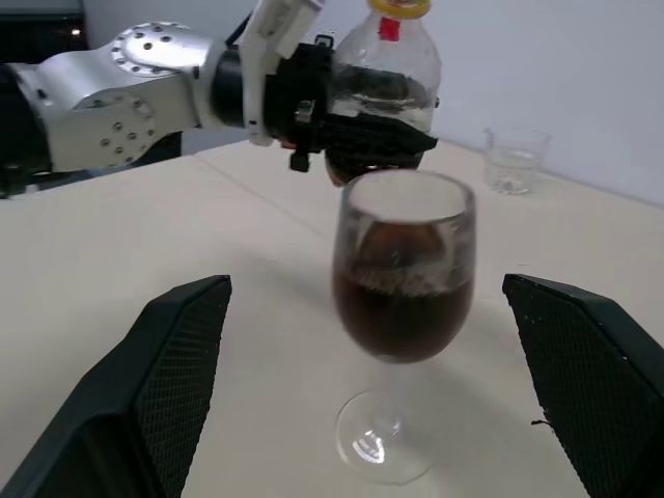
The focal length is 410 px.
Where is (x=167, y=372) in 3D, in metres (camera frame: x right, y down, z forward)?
(-0.026, 0.020, 0.066)

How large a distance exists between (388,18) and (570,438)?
0.20 meters

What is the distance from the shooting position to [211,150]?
71.6cm

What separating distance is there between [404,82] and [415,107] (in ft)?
0.06

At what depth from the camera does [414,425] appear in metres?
0.27

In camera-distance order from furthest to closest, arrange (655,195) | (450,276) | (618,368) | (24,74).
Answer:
(655,195)
(24,74)
(450,276)
(618,368)

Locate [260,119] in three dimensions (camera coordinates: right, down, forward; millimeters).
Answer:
(-39, -76, 247)

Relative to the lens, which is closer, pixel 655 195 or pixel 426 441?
pixel 426 441

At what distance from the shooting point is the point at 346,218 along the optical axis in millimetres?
178

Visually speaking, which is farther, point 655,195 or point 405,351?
point 655,195

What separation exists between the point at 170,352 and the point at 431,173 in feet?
0.52

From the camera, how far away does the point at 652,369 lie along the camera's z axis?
0.06m

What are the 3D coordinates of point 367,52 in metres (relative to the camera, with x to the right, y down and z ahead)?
(0.023, -0.107, 0.225)

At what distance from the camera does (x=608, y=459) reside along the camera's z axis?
0.07m

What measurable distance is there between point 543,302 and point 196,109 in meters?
0.24

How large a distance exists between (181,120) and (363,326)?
17.9 cm

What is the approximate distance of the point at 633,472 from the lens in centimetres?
6.2

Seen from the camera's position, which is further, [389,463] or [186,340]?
[389,463]

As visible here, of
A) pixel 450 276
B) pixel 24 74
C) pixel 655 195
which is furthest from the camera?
pixel 655 195

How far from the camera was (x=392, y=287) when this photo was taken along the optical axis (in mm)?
172

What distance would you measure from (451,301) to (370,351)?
47 millimetres

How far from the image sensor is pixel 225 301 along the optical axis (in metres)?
0.10

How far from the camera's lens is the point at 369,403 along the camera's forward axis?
28.3 centimetres
